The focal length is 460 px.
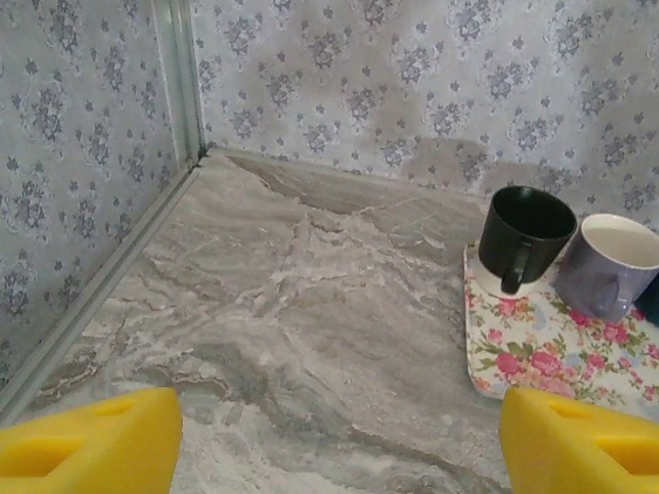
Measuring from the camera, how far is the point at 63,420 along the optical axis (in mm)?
75

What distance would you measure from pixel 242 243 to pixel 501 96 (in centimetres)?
37.8

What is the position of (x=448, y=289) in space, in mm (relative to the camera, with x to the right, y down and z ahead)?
(137, 48, 529)

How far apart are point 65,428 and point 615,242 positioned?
1.832 feet

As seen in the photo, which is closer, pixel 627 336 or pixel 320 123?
pixel 627 336

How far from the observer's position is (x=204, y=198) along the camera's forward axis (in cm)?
61.1

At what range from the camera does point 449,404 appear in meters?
0.42

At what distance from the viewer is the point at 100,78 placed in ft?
1.63

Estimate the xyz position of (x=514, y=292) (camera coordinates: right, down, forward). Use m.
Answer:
(0.183, 0.045, 0.452)

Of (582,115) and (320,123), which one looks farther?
(320,123)

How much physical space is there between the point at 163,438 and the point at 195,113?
662mm

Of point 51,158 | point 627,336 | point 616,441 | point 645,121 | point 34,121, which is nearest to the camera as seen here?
point 616,441

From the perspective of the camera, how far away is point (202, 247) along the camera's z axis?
1.793 feet

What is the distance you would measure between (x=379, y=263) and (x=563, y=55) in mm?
330

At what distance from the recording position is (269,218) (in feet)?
1.95

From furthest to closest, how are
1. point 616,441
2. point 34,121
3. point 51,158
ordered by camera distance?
1. point 51,158
2. point 34,121
3. point 616,441

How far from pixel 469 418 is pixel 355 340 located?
5.03 inches

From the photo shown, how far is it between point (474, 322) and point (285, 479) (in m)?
0.25

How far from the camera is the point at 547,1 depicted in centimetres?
50.5

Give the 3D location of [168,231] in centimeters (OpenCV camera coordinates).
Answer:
(-19.6, -1.9, 56.1)

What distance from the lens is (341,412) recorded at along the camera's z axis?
0.41 m

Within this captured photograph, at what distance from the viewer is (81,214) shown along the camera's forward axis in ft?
1.69

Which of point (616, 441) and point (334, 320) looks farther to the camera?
point (334, 320)
